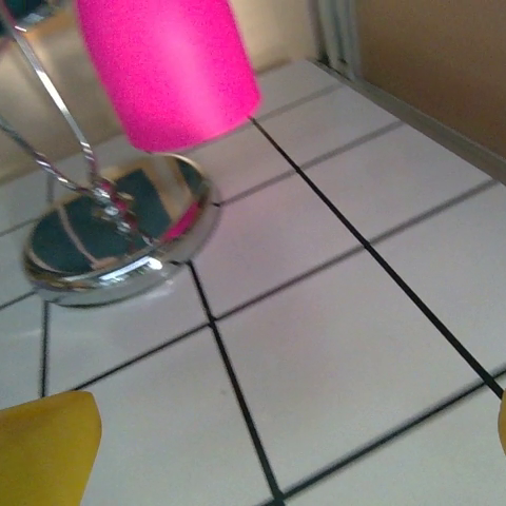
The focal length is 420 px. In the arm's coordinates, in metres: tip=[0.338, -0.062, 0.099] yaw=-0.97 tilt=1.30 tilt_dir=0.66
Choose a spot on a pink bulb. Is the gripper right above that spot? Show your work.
Pink bulb: at (166, 69)
Going straight down, the gripper lands: below the picture
Offset right in the picture ~ -0.052 m
Offset up in the picture ~ 0.162 m
Picture right, in the arm's axes = (cos(yaw), sin(yaw)) = (cos(-0.97), sin(-0.97)) = (0.565, -0.825)
Picture up, in the arm's axes = (-sin(yaw), cos(yaw)) = (0.825, 0.565)
Move = offset right * picture right + offset up * picture up = -0.052 * (0.565, -0.825) + 0.162 * (0.825, 0.565) = (0.104, 0.134) m
Goal = tip + move = (0.338, -0.062) + (0.104, 0.134) = (0.442, 0.072) m
Length of the move = sqrt(0.104**2 + 0.134**2) = 0.170 m
Lined up (within 0.02 m)? 0.170 >= 0.02, so no
